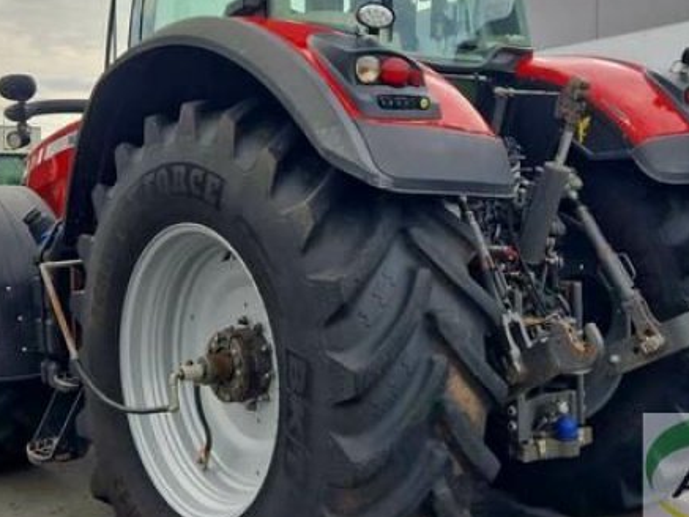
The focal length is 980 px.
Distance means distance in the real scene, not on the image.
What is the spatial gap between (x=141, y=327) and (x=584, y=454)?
173 cm

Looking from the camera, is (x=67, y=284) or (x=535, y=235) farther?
(x=67, y=284)

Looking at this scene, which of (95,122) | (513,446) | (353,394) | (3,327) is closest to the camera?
(353,394)

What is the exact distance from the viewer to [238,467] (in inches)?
124

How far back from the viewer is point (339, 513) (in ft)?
7.94

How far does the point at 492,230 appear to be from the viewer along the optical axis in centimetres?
313

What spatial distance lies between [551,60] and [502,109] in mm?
440

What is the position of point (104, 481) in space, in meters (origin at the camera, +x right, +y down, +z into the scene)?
(-0.78, 0.73, 3.27)

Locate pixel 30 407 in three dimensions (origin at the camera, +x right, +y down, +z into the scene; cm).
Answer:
(-138, 65, 437)

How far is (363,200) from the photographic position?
250 cm

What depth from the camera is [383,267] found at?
2406 millimetres

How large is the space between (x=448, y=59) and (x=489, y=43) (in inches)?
9.9

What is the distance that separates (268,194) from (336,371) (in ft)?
1.63

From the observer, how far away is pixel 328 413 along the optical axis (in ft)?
7.91

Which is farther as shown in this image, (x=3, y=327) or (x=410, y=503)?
(x=3, y=327)

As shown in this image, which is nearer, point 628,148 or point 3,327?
point 628,148

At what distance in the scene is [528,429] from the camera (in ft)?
9.24

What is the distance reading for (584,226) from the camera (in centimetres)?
315

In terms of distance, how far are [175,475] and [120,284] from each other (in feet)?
2.09

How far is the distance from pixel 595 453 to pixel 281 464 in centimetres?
157

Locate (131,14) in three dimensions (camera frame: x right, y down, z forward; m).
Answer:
(-0.91, -1.04, 4.12)

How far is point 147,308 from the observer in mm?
3286

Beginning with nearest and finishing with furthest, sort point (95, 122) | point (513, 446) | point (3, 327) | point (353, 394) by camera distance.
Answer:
point (353, 394) → point (513, 446) → point (95, 122) → point (3, 327)
